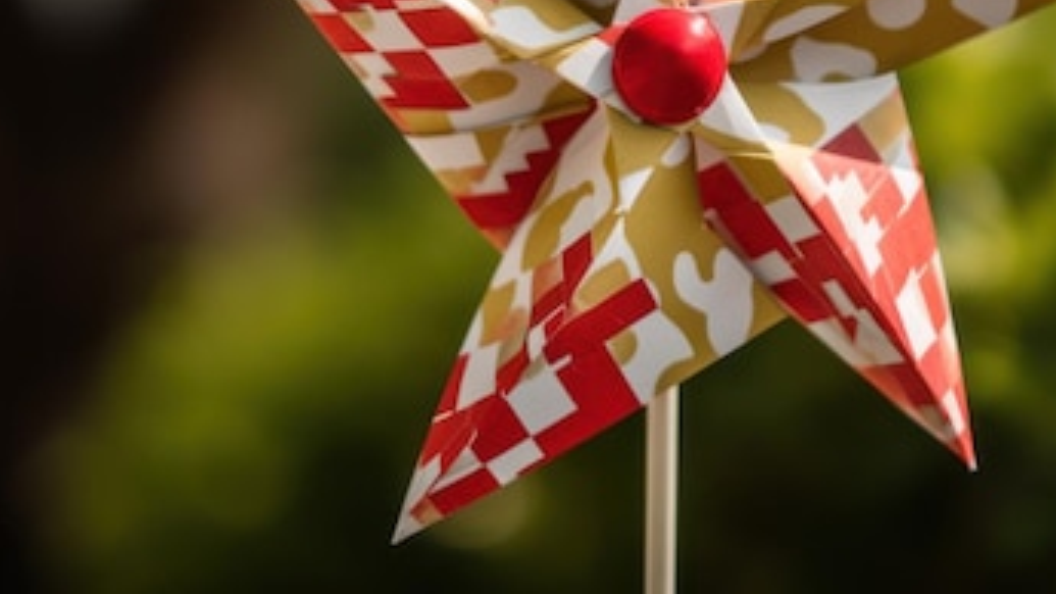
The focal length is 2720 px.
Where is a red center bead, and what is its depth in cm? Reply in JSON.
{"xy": [668, 65], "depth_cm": 51.5}
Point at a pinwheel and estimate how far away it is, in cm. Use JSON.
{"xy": [665, 65], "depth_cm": 51.5}
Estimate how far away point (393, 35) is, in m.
0.524
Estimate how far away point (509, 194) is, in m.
0.557
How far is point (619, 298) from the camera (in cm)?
51.3
